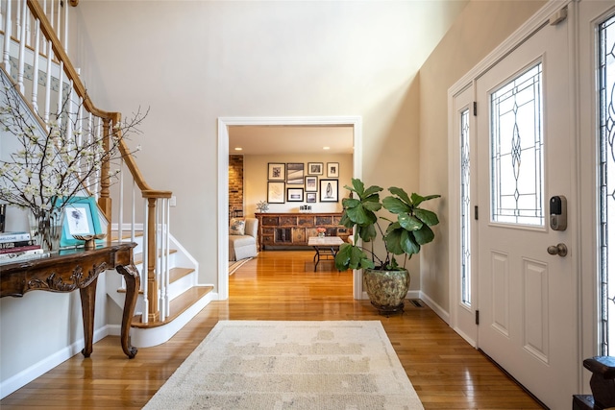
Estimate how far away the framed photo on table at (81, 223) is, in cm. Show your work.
Opposite edges: (81, 196), (81, 246)
True size ≈ 30.7 cm
Size in the image = 246 - 196 = 50 px
Focal length ≈ 310 px
Depth = focal length · true size / size in the image = 310 · 30.7 / 50 = 190.3 cm
